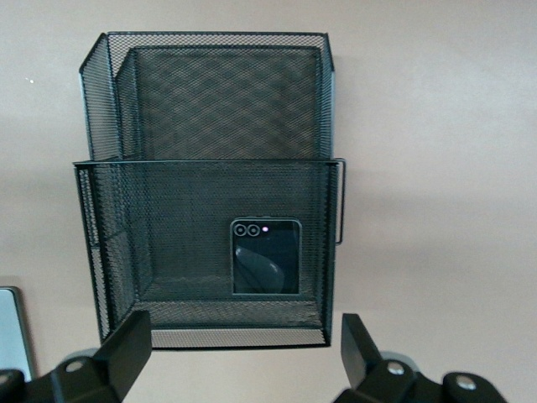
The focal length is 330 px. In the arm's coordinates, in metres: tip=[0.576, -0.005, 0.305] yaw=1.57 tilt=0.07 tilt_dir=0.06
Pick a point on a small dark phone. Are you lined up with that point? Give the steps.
Small dark phone: pixel (265, 243)
Going straight down, the gripper lands at: (257, 231)
Offset right in the image ≈ 0.008 m
Offset up in the image ≈ -0.013 m
Image right, in the arm's axes = (cos(yaw), sin(yaw)) = (cos(1.57), sin(1.57)) = (0.001, 1.000)
Image up, in the arm's axes = (-sin(yaw), cos(yaw)) = (-1.000, 0.001)
Move = offset right × image right + offset up × image up = 0.008 × (0.001, 1.000) + (-0.013) × (-1.000, 0.001) = (0.013, 0.008) m
New position = tip + move = (0.576, -0.005) + (0.013, 0.008) = (0.589, 0.003) m
Distance to move = √(0.013² + 0.008²) = 0.015 m
Lined up (within 0.02 m)? 0.015 < 0.02, so yes
